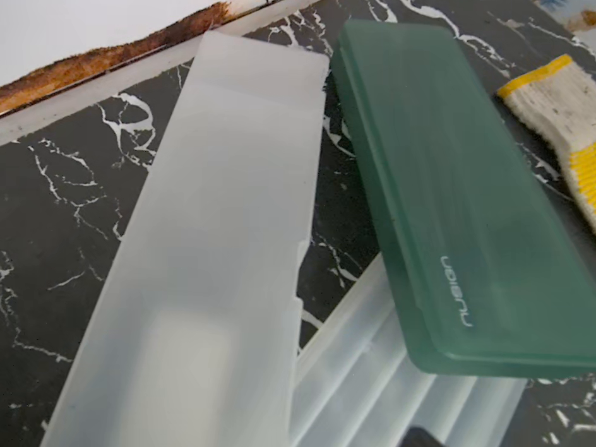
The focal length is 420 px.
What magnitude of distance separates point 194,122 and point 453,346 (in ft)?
0.417

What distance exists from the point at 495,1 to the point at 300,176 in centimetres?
31.3

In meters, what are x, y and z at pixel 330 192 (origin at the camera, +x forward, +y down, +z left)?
(0.241, -0.016, -0.015)

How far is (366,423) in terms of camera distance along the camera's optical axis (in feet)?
0.589

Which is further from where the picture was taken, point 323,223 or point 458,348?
point 323,223

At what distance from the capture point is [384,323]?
202 mm

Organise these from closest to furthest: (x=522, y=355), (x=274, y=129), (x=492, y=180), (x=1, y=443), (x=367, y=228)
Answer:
(x=1, y=443)
(x=522, y=355)
(x=274, y=129)
(x=492, y=180)
(x=367, y=228)

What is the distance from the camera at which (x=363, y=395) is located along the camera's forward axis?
0.602 feet

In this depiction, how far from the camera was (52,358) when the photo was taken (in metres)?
0.148

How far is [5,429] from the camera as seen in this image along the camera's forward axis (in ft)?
0.434

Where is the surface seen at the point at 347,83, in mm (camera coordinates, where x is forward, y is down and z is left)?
(249, -74, -25)

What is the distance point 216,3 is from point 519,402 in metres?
0.268

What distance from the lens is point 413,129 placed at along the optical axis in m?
0.224

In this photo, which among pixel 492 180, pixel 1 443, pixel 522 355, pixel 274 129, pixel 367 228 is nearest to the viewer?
pixel 1 443

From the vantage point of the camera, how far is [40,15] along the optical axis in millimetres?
180

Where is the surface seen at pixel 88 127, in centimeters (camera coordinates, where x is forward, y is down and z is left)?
(19.7, -4.6, 10.6)

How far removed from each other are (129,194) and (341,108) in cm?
14.2

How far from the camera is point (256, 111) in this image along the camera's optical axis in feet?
0.641

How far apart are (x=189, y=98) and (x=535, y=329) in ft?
0.525

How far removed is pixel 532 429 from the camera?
0.743ft

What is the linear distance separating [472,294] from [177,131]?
5.09 inches

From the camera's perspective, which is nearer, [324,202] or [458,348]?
[458,348]

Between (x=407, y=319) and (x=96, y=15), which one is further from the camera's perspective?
(x=96, y=15)
